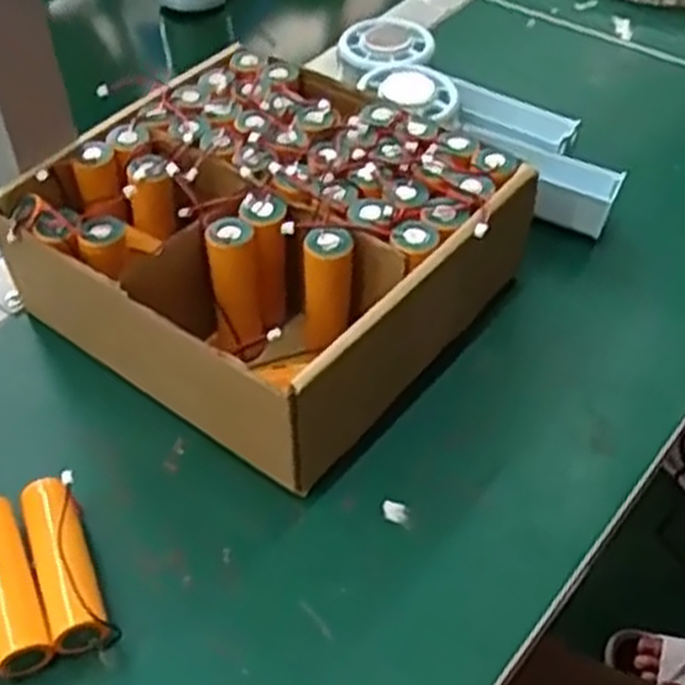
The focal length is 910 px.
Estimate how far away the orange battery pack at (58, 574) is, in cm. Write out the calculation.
Edge pixels: (41, 478), (85, 652)
Physical size ≈ 7.1 cm
Size in the image = √((85 - 41)² + (652 - 478)²) = 179 px
Distance = focal length · physical size / size in the image = 910 · 7.1 / 179 = 36.1 cm
